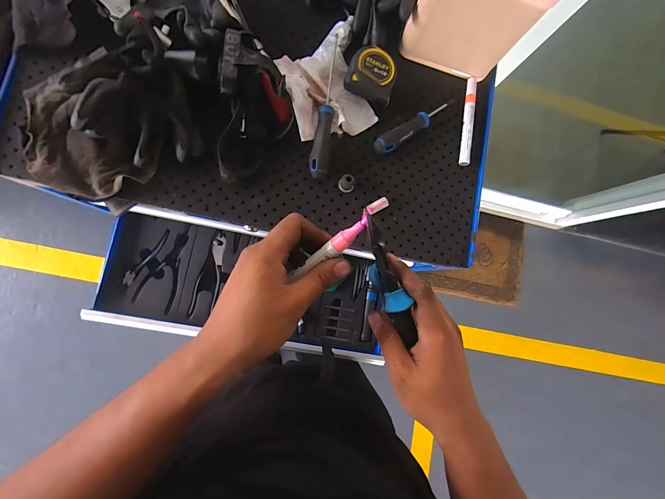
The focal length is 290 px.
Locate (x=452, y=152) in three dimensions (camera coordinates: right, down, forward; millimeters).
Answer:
(192, -154, 466)

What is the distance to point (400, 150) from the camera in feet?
1.484

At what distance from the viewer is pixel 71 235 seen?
1.184 m

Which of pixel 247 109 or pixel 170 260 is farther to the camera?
pixel 170 260

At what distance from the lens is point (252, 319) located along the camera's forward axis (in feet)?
0.715

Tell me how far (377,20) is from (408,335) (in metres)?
0.441

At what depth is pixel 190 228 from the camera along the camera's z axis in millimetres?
617

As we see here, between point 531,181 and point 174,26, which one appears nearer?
point 174,26

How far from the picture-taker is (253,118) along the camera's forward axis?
41.1 centimetres

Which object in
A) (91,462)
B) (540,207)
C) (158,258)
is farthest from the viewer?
(540,207)

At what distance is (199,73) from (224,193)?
0.153 meters

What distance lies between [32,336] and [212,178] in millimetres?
1288

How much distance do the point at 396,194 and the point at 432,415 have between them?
0.296m

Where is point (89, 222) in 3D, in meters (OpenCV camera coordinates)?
(-0.994, -0.109, 1.195)

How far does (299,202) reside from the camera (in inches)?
16.67

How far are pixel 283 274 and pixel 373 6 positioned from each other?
0.425m

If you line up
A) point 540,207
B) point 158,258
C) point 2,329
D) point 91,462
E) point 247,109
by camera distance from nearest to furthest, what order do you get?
point 91,462, point 247,109, point 158,258, point 2,329, point 540,207

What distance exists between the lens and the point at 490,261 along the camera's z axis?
1451 mm

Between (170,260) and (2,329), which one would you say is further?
(2,329)

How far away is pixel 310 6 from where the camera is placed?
446mm

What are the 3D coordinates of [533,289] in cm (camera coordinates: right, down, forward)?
(118.4, 23.8, 172.1)

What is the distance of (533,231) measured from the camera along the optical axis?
157.9 cm

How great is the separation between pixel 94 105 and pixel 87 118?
0.65 inches
